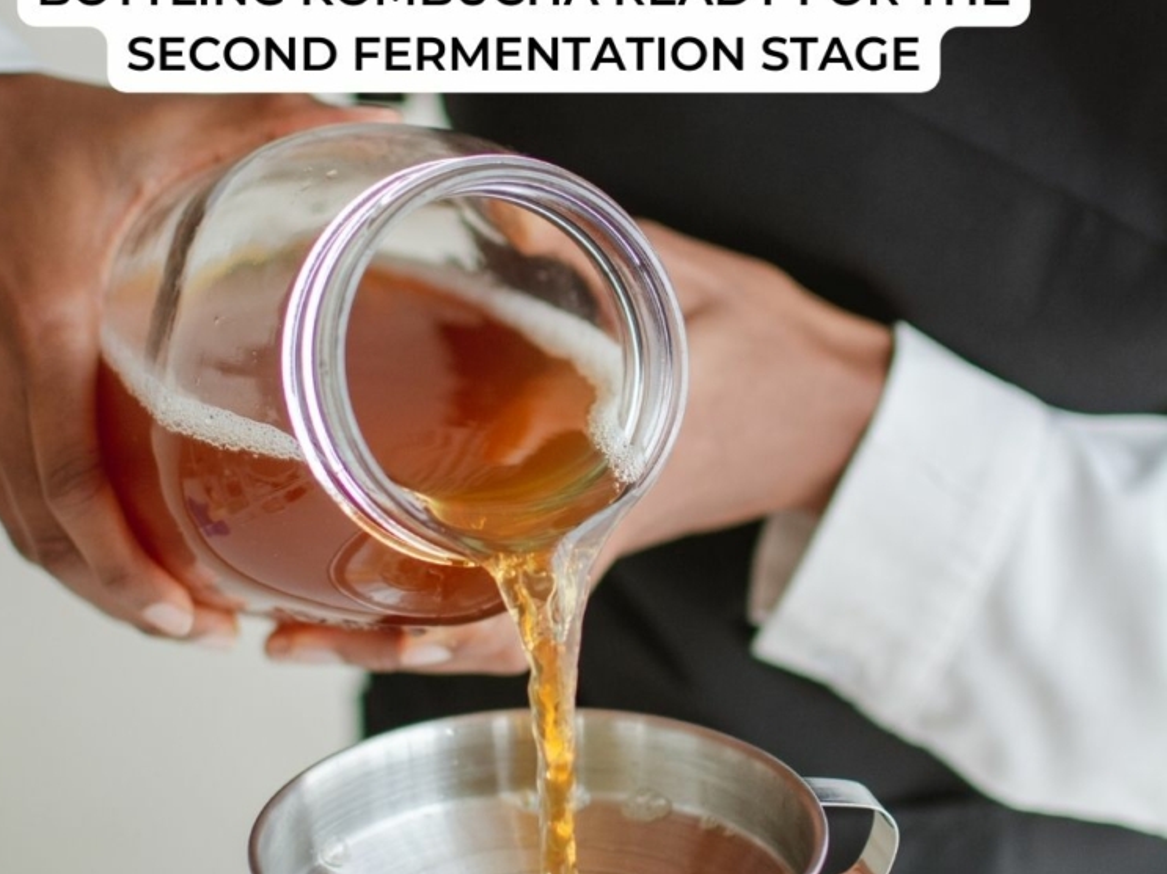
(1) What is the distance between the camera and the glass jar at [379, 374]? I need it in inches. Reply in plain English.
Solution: The glass jar at [379, 374] sits 23.9 in from the camera.
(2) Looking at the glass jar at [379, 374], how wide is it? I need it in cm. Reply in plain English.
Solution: Width-wise, the glass jar at [379, 374] comes in at 11.3 cm.
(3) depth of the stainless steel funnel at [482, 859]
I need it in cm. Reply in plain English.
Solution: Seen from the camera, the stainless steel funnel at [482, 859] lies at a depth of 55.9 cm.
